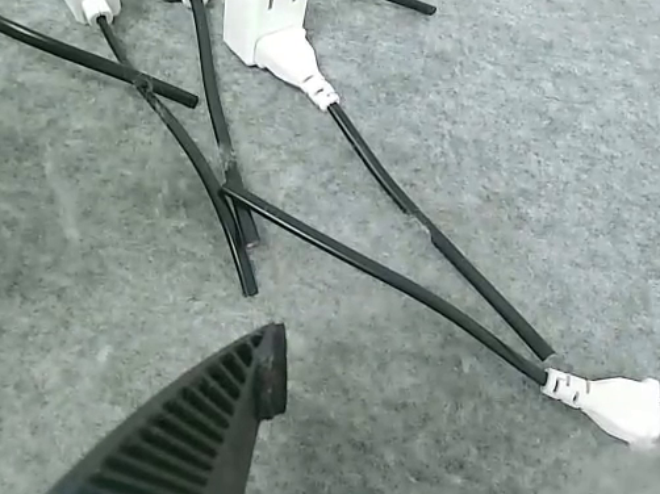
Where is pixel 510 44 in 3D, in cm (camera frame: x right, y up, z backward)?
(9.3, 10.4, -30.2)

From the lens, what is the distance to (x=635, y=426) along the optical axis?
0.200m

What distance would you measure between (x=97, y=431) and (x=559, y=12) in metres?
0.309

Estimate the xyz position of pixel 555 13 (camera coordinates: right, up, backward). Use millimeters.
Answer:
(125, 129, -326)

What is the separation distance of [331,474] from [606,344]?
0.118 m

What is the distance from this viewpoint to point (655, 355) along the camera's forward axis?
0.226 meters

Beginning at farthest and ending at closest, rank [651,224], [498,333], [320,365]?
[651,224], [498,333], [320,365]

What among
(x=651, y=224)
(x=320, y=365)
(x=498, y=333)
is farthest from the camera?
(x=651, y=224)

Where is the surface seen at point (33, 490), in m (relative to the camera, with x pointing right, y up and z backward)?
(-0.078, -0.064, -0.159)

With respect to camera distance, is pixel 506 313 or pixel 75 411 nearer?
pixel 75 411

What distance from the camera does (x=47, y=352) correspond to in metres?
0.177

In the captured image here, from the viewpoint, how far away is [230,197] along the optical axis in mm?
209

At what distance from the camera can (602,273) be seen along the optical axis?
24.0cm

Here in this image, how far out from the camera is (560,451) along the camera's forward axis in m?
0.198

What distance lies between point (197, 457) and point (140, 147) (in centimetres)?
15.9

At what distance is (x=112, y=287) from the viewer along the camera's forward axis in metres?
0.191

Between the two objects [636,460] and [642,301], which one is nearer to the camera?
[636,460]

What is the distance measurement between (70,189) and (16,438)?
0.271 feet

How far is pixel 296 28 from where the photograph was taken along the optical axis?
247 mm

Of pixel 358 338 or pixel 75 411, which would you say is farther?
pixel 358 338

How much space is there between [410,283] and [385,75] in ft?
0.355

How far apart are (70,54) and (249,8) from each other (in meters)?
0.068

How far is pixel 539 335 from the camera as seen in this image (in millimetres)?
219
